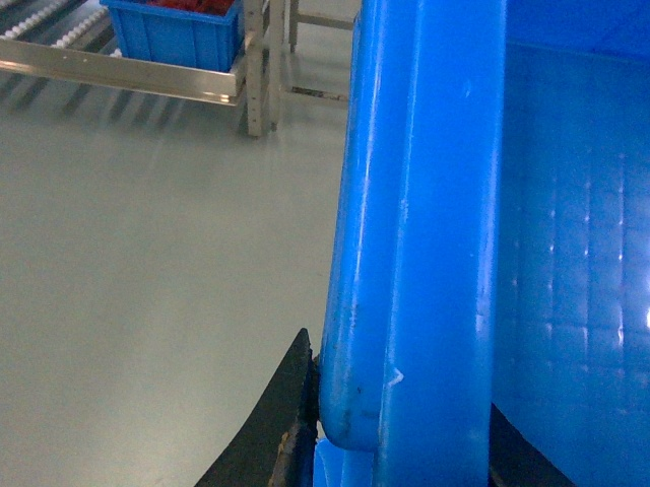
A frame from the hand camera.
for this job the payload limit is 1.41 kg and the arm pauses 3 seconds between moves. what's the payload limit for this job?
1.41 kg
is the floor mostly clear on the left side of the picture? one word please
yes
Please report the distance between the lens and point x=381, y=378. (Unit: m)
0.067 m.
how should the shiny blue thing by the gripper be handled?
grip it gently but firmly and move it slowly, since its glossy surface could be slippery.
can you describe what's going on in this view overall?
a dark gripper at the bottom of the frame is up against a glossy bright blue object that runs up through the middle of the view. a big blue surface fills the right side, and the left side is mostly a plain greyish floor. at the top left there's a metal frame with a blue container behind it.
